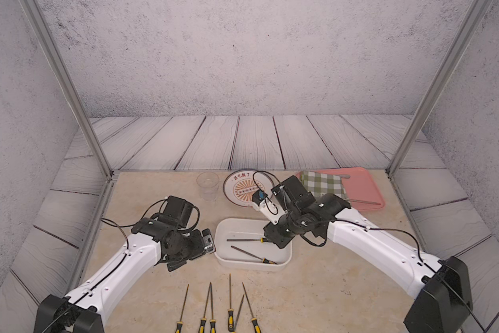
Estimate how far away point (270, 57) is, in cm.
92.3
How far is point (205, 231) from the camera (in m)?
0.795
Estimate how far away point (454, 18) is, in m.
0.841
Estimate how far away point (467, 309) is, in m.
0.483
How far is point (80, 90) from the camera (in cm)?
99.8
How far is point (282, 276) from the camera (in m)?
0.940
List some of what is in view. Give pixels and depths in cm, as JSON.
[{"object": "clear plastic cup", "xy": [207, 183], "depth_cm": 114.9}]
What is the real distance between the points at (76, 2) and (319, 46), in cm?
69.2
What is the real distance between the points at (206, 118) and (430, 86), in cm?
75.6
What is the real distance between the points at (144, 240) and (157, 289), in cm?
40.6
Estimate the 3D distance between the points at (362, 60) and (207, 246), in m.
0.737
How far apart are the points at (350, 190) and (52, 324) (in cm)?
104.7
